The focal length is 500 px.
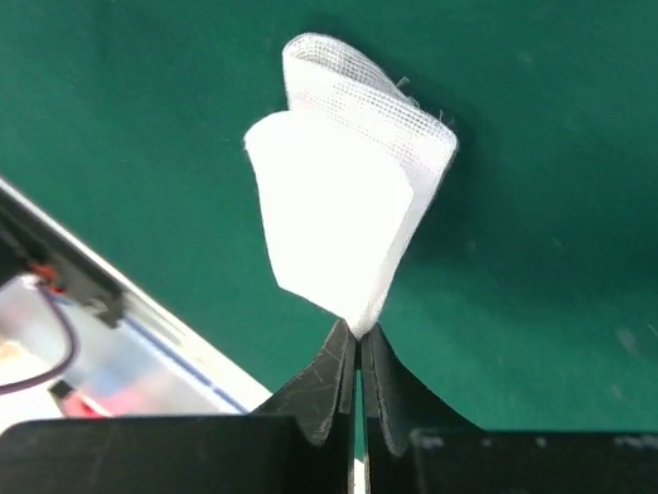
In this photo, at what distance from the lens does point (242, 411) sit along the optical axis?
1.244 feet

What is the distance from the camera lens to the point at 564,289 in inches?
5.11

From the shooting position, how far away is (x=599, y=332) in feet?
0.43

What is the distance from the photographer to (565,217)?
11.6 cm

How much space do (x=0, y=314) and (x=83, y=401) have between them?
189 millimetres

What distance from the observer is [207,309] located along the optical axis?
0.28 metres

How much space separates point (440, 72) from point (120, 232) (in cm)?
21.5

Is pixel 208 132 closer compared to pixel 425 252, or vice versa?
pixel 425 252

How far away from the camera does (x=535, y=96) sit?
102mm

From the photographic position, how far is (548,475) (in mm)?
30

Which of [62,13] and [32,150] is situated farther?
[32,150]

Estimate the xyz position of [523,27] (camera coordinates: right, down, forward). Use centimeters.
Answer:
(3.8, -4.3, 9.5)

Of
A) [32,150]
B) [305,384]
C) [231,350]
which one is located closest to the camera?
[305,384]

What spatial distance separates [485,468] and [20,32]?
231mm

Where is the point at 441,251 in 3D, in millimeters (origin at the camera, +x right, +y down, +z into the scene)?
(34, 1, 147)

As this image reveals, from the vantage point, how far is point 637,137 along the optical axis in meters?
0.10

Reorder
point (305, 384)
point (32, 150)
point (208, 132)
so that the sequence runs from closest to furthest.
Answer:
point (305, 384) < point (208, 132) < point (32, 150)

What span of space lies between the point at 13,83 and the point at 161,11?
122 millimetres

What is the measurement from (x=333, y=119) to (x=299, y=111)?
0.01 meters

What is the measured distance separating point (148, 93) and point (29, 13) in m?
0.05

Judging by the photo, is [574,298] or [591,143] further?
[574,298]

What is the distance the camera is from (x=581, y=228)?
0.12m

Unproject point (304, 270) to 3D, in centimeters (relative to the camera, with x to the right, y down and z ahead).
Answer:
(-0.7, 0.7, 14.6)
